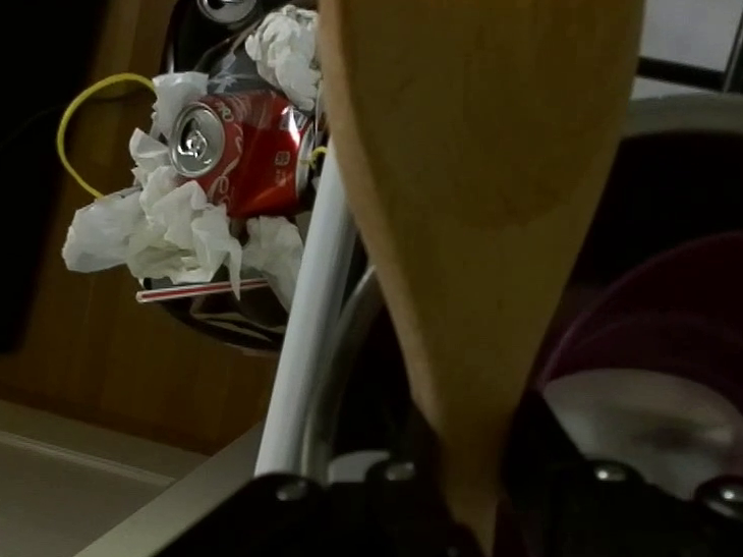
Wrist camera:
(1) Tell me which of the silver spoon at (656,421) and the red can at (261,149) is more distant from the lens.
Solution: the red can
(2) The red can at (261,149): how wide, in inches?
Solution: 4.1 inches
